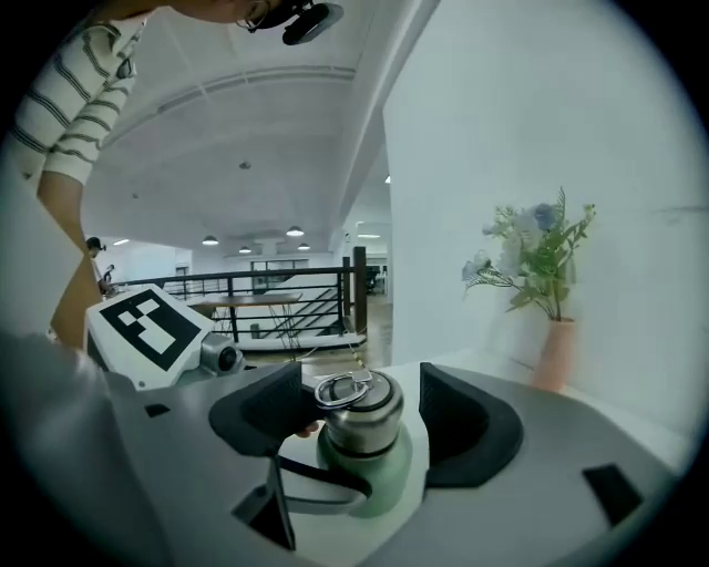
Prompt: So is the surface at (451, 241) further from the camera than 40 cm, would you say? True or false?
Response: True

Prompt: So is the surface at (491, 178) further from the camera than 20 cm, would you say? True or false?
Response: True

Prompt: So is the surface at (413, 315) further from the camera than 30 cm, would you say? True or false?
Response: True

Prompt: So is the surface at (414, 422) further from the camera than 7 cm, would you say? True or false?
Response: True

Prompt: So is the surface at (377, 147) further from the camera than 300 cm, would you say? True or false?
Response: False

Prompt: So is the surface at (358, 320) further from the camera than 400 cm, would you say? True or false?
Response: False

